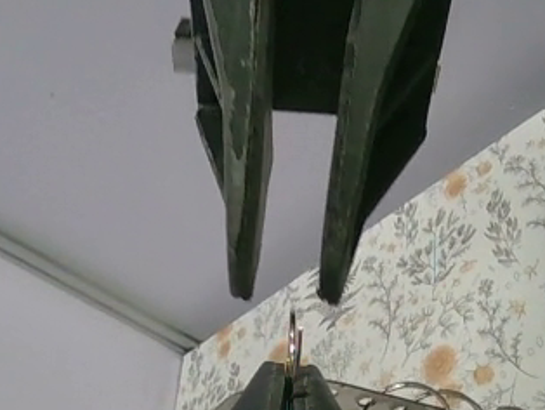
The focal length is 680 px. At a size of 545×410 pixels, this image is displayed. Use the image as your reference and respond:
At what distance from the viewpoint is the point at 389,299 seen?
2.415 ft

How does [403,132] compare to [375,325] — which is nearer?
[403,132]

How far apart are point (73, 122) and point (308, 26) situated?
687mm

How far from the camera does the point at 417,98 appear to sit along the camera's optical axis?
18.9 centimetres

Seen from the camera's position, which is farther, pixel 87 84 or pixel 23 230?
pixel 23 230

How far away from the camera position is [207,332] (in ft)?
3.49

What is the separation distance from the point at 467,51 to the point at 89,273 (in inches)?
23.85

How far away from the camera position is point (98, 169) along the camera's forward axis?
34.44 inches

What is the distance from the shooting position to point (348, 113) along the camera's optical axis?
0.479 ft

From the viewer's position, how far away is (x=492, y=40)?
73.8 centimetres

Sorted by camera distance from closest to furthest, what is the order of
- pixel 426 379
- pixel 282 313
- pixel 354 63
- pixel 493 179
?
pixel 354 63 → pixel 426 379 → pixel 493 179 → pixel 282 313

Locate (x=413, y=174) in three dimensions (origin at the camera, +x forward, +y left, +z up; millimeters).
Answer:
(837, -174, 36)

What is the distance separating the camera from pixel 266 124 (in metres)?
0.15

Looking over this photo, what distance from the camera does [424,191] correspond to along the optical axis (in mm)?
851

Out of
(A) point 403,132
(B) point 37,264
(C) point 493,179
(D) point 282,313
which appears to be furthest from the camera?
(B) point 37,264

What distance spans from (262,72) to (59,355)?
0.86 meters

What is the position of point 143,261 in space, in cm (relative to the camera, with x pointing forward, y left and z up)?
(98.0, 18.6, -8.3)

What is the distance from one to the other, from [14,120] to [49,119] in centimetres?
4.3

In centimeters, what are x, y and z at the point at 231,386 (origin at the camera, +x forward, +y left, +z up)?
(88.8, 5.5, -24.3)

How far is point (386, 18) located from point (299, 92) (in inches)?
2.34

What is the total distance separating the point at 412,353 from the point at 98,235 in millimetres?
491

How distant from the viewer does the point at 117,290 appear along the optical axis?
3.352 ft

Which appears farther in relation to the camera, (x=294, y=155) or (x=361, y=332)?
(x=294, y=155)
